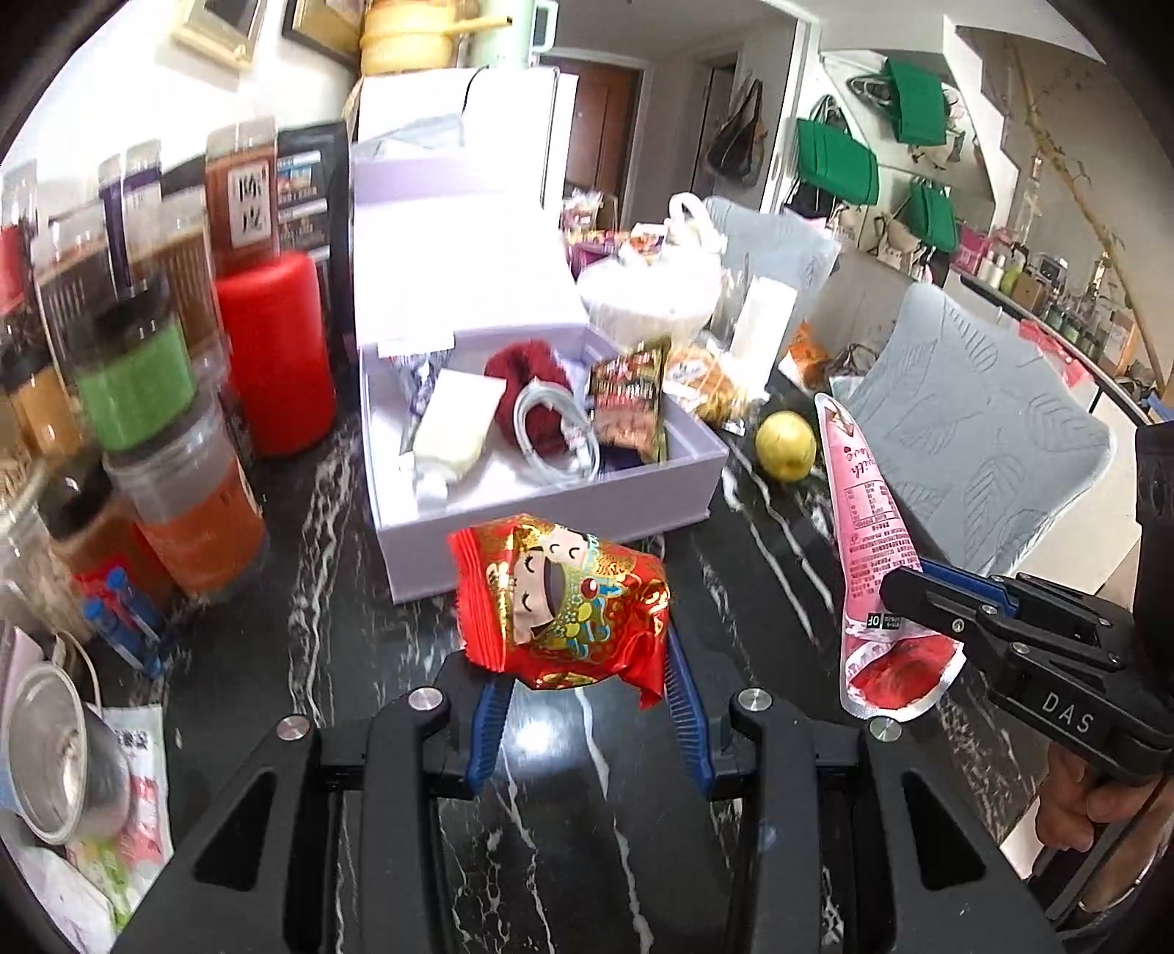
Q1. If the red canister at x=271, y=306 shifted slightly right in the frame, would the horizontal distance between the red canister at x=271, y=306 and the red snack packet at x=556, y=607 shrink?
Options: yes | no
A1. yes

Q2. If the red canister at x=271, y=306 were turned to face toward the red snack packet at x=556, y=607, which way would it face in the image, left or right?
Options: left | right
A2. right

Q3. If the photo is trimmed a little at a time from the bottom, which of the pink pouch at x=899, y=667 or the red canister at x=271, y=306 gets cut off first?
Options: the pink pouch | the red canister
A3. the pink pouch

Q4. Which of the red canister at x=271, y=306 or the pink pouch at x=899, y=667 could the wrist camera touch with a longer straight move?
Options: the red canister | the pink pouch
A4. the red canister

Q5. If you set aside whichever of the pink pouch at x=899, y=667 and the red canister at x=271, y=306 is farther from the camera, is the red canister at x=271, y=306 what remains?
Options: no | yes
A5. no

